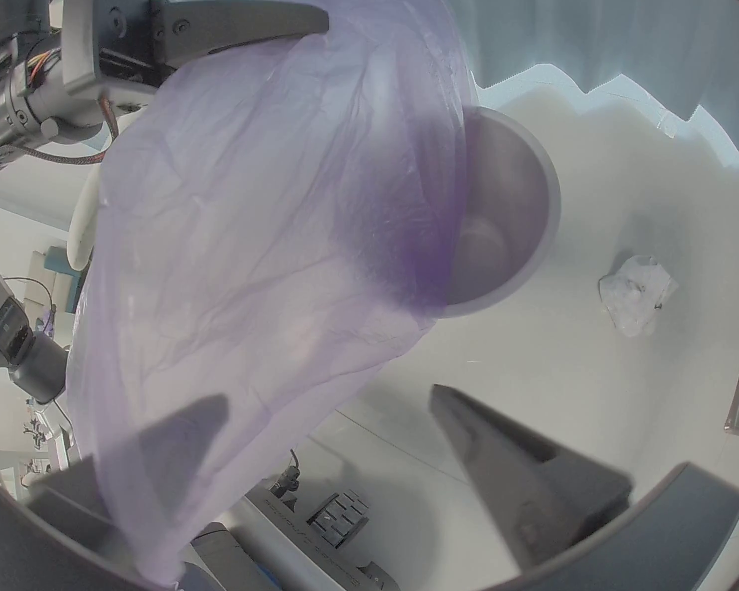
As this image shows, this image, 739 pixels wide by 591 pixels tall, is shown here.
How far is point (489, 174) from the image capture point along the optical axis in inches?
11.67

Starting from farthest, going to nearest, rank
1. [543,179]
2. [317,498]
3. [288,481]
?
[317,498] → [288,481] → [543,179]

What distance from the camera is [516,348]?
1.265 ft

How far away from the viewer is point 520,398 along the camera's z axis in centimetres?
36.8

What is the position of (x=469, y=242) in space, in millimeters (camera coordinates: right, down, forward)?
(176, -90, 434)

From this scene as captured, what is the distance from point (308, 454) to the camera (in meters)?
0.490

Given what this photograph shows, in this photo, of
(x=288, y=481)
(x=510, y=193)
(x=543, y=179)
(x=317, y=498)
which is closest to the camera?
(x=543, y=179)

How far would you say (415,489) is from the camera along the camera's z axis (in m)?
0.398

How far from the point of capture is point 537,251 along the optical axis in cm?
18.9

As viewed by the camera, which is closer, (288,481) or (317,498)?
(288,481)

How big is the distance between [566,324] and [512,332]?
87mm

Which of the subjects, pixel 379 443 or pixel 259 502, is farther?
pixel 379 443

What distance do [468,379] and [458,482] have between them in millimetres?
177

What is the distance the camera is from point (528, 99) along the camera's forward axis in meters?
0.421

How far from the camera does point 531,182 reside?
21.7 cm

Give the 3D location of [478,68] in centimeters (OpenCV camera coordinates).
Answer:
(23.5, -44.1, 38.6)

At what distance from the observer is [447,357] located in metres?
0.429

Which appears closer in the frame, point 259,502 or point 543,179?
point 543,179

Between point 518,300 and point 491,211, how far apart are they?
0.487ft

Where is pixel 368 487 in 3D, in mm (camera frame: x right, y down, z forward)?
(8, 362, 430)

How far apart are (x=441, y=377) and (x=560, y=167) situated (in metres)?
0.431

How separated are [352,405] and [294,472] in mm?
166

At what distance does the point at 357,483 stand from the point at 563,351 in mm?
426
